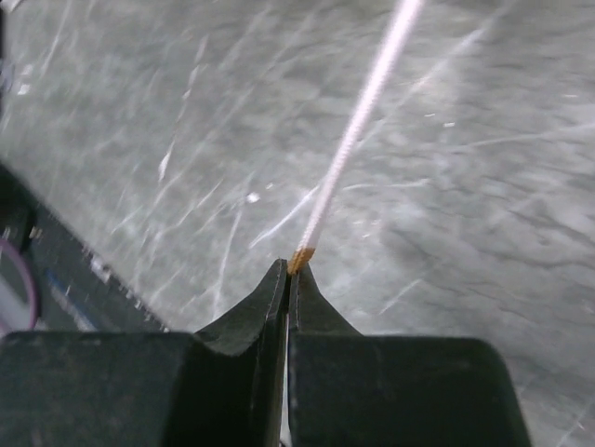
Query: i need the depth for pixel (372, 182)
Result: Depth: 19.6 centimetres.
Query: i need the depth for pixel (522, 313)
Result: Depth: 16.6 centimetres.
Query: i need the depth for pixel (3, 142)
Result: Depth: 40.6 centimetres.
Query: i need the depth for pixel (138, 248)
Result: Depth: 30.2 centimetres.
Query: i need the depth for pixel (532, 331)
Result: Depth: 16.5 centimetres.
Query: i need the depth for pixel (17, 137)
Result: Depth: 38.9 centimetres.
